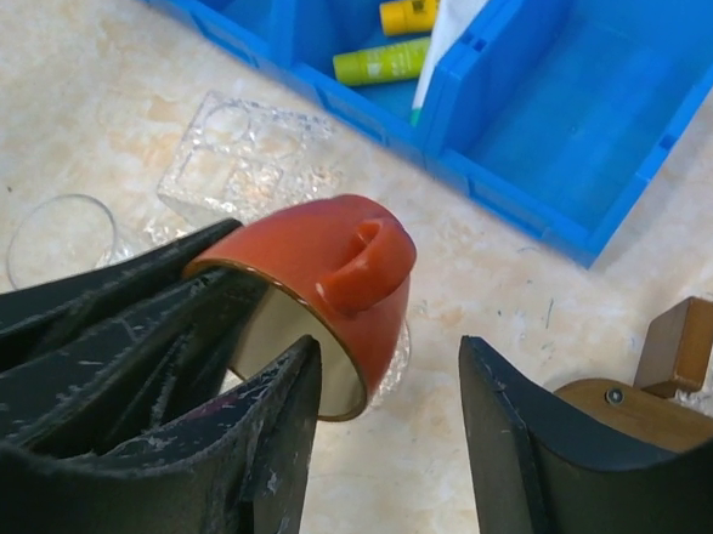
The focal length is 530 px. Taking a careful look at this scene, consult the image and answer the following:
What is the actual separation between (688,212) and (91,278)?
1.421 ft

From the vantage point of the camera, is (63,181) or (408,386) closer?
(408,386)

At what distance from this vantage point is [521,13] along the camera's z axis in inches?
14.69

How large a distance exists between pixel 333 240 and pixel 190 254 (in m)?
0.044

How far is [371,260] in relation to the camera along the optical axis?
11.9 centimetres

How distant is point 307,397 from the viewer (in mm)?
130

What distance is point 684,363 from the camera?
0.301 m

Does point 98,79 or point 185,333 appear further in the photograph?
point 98,79

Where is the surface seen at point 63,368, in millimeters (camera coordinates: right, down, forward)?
(-62, 22, 117)

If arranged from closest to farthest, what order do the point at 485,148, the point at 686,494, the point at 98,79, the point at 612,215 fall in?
1. the point at 686,494
2. the point at 612,215
3. the point at 485,148
4. the point at 98,79

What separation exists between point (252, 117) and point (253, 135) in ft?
0.053

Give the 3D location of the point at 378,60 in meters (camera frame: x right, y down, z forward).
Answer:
(0.020, -0.185, 0.470)

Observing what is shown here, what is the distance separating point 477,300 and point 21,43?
1.831 ft

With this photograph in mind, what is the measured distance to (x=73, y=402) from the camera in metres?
0.112

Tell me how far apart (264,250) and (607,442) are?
9.2cm

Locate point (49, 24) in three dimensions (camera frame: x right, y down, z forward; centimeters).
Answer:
(-33.0, -26.2, 59.8)

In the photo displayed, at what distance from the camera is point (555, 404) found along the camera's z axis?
9.0 cm

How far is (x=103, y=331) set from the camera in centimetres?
12.7

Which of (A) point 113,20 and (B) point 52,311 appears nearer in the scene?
(B) point 52,311

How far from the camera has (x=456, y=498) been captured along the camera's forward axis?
375mm

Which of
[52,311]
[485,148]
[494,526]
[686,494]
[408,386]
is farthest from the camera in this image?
[485,148]

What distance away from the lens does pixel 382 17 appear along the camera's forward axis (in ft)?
1.656

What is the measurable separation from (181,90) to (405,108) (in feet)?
0.743
